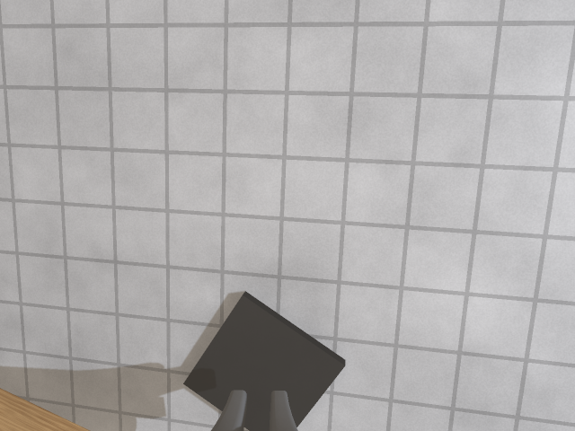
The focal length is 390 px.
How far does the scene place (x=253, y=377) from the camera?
7.91 inches

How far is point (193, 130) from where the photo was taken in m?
0.19

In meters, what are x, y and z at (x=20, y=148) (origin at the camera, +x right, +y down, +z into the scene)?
(-0.142, -0.036, 0.208)

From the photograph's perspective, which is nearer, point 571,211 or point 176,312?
point 571,211

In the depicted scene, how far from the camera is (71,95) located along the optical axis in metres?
0.20

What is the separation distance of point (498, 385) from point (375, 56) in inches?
6.51

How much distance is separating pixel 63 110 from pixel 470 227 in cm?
20.9

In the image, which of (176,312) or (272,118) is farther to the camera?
(176,312)

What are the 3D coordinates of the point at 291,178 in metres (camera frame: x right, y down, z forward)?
(0.002, -0.018, 0.188)

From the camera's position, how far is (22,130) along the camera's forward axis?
0.21 meters

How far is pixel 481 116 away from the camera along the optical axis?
0.17 metres

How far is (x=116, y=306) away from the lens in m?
0.21

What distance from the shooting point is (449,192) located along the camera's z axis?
0.18m

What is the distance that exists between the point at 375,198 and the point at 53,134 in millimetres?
168

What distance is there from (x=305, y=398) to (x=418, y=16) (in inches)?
7.36

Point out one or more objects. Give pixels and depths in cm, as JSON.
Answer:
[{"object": "tile", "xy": [263, 364], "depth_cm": 19.9}]

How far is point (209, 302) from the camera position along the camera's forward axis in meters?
0.20
